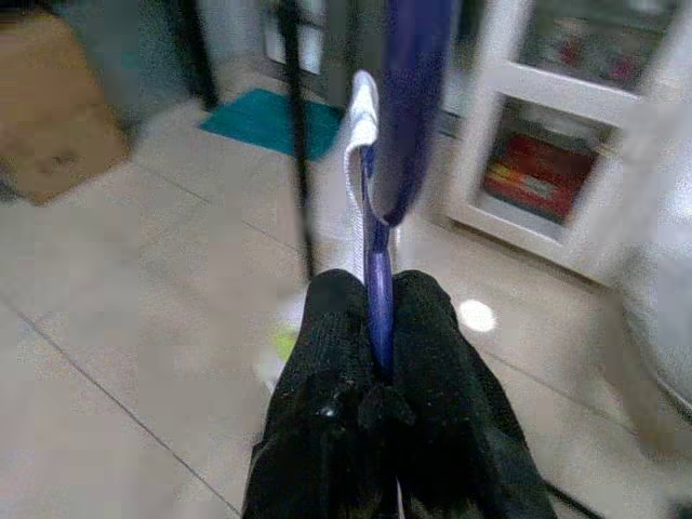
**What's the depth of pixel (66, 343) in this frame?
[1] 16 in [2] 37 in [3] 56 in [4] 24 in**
[2] 37 in

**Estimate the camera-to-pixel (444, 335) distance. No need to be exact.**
3 in

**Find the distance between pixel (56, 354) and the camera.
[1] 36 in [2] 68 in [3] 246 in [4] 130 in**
[1] 36 in

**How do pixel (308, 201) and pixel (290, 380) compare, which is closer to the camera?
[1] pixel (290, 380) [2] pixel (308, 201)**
[1] pixel (290, 380)

